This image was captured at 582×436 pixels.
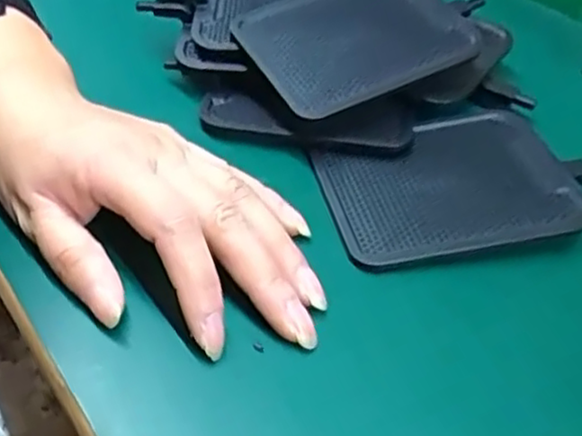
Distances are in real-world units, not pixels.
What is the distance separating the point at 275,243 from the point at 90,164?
0.248 ft

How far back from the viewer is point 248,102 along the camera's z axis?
0.344 metres

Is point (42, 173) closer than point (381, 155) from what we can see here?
Yes

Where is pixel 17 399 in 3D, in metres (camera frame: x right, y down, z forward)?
(-0.165, 0.110, 0.390)

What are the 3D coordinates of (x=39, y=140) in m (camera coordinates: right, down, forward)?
(-0.098, -0.030, 0.256)

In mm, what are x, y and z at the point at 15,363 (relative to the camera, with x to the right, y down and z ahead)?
(-169, 89, 397)

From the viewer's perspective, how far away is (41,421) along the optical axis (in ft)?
1.280

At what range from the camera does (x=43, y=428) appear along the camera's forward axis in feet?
1.279

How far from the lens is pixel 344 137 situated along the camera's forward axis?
33.1 centimetres

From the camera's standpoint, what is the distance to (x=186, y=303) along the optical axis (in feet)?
0.774

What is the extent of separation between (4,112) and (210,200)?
0.306 feet

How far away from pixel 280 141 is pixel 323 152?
2.2 centimetres

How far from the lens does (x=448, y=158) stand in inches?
12.51

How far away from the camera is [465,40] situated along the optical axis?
1.139 feet

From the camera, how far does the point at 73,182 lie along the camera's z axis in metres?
0.250

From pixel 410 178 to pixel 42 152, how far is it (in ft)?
0.516

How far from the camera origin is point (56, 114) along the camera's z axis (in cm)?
26.6

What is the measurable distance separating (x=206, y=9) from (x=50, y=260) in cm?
17.3

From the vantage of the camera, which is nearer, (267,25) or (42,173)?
(42,173)

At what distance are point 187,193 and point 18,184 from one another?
6.6 centimetres
